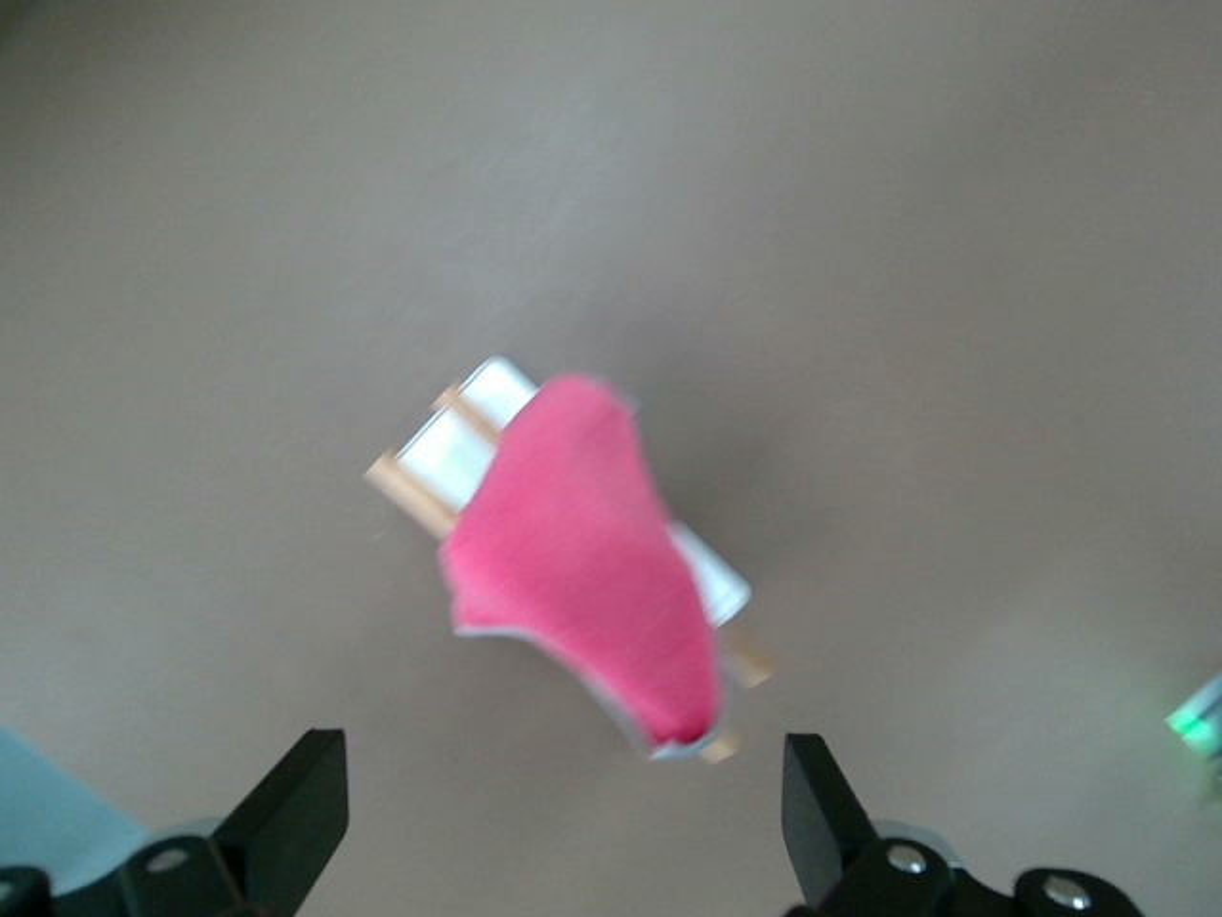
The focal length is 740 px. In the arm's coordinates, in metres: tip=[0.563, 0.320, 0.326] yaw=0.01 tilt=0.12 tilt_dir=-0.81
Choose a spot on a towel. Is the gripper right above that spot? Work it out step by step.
Towel: pixel (583, 574)
Going straight down, the gripper lands at: (563, 529)
Offset right in the picture ~ 0.009 m
Offset up in the picture ~ -0.020 m
Picture right, in the arm's axes = (cos(yaw), sin(yaw)) = (cos(0.01), sin(0.01)) = (1.000, 0.010)
Picture up, in the arm's axes = (-sin(yaw), cos(yaw)) = (-0.010, 1.000)
Move = offset right * picture right + offset up * picture up = 0.009 * (1.000, 0.010) + (-0.020) * (-0.010, 1.000) = (0.009, -0.020) m
Target = tip + move = (0.563, 0.320) + (0.009, -0.020) = (0.572, 0.300) m
Length of the move = sqrt(0.009**2 + (-0.020)**2) = 0.022 m
Lined up (within 0.02 m)? 0.022 >= 0.02, so no
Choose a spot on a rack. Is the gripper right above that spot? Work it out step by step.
Rack: pixel (476, 425)
Going straight down, the gripper lands at: (563, 529)
Offset right in the picture ~ -0.057 m
Offset up in the picture ~ 0.032 m
Picture right, in the arm's axes = (cos(yaw), sin(yaw)) = (cos(0.01), sin(0.01)) = (1.000, 0.010)
Picture up, in the arm's axes = (-sin(yaw), cos(yaw)) = (-0.010, 1.000)
Move = offset right * picture right + offset up * picture up = -0.057 * (1.000, 0.010) + 0.032 * (-0.010, 1.000) = (-0.057, 0.031) m
Target = tip + move = (0.563, 0.320) + (-0.057, 0.031) = (0.506, 0.351) m
Length of the move = sqrt((-0.057)**2 + 0.031**2) = 0.065 m
Lined up (within 0.02 m)? 0.065 >= 0.02, so no
